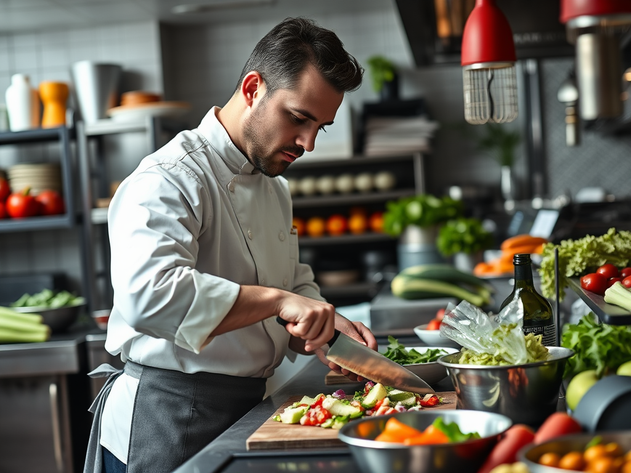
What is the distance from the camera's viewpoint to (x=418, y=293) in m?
2.68

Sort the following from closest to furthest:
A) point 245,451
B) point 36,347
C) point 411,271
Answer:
point 245,451
point 411,271
point 36,347

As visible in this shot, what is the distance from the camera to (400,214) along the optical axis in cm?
379

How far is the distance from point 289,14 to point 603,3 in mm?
4506

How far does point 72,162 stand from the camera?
16.2 ft

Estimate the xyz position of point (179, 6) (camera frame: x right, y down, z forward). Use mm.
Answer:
(-965, -1635, 5047)

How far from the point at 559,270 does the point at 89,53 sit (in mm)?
4722

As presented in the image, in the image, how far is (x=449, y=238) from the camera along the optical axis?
11.6 ft

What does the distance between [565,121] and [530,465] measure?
4915mm

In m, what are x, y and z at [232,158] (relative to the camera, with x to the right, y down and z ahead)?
(-0.20, -0.19, 1.73)

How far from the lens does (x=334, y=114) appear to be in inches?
66.4

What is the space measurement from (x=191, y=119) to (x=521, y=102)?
260 cm

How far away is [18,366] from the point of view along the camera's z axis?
10.9ft

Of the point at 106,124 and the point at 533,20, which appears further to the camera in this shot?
the point at 106,124

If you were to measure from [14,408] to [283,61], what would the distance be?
100.0 inches

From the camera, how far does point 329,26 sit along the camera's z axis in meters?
5.57

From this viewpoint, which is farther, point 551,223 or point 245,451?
point 551,223

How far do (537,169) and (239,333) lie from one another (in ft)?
14.0

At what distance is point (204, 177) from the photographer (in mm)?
1620

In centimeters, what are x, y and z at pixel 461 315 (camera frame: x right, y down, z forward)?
(29, 16, 142)

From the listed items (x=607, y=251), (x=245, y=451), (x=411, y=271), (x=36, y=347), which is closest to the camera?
(x=245, y=451)

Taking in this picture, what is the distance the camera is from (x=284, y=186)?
2.05 meters

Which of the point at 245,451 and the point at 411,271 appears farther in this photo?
the point at 411,271
